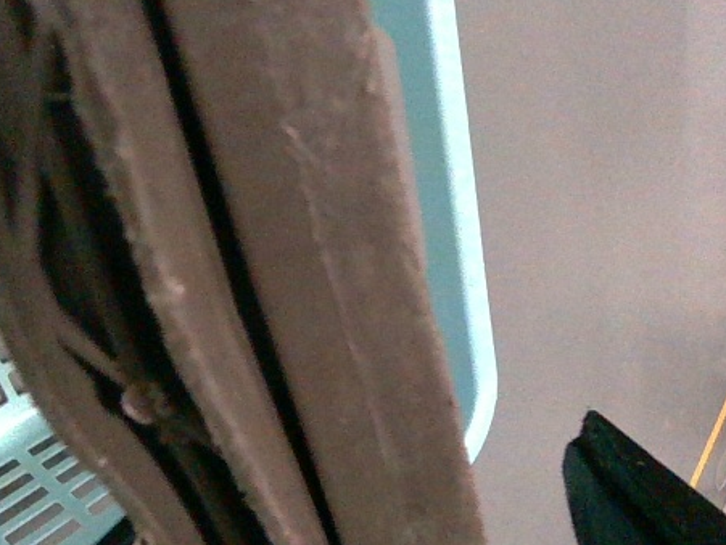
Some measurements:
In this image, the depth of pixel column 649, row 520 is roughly 78 mm.
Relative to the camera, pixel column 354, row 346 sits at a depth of 75 mm.
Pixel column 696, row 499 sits 78 mm from the camera.
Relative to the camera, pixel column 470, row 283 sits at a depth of 303 mm.
